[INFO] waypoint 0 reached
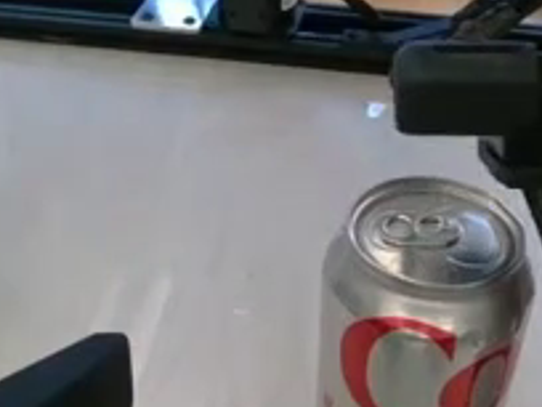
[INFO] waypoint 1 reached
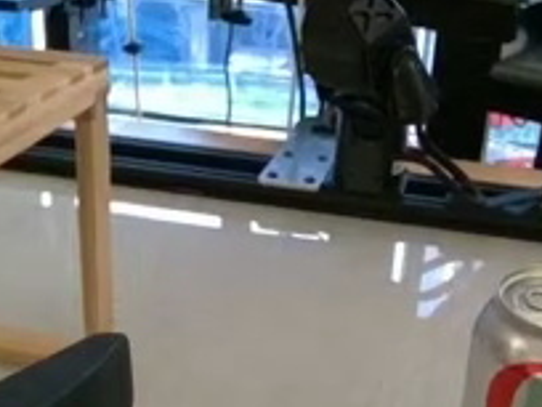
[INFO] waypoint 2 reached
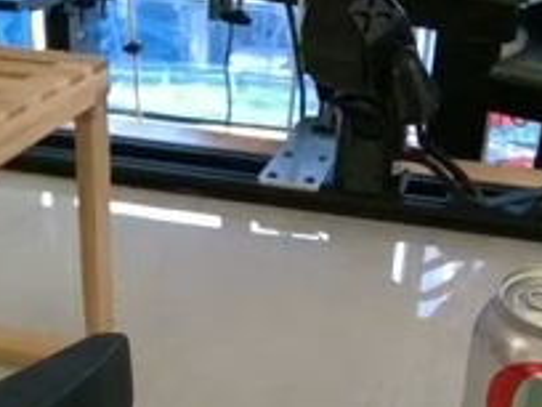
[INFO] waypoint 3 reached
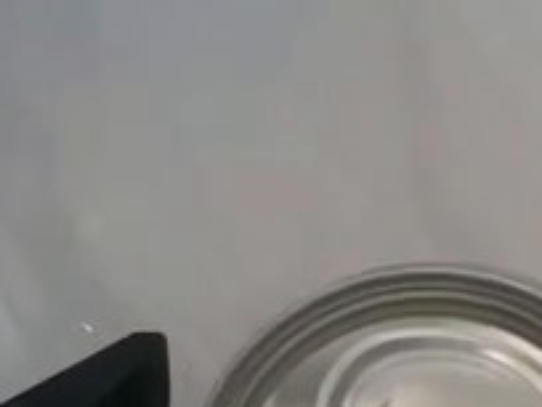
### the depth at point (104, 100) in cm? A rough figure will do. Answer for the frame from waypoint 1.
approx. 42cm

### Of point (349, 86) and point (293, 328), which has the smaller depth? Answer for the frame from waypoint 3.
point (293, 328)

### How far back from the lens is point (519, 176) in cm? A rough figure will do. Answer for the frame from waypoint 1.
approx. 74cm

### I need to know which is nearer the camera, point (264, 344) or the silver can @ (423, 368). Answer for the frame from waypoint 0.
the silver can @ (423, 368)

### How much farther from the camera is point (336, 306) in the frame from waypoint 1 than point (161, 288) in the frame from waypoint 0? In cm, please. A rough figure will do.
13cm

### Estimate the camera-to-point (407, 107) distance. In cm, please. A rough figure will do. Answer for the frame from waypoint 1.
approx. 64cm

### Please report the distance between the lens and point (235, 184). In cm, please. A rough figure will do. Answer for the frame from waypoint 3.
approx. 25cm

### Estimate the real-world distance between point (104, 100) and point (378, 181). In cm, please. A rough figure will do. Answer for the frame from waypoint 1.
approx. 31cm

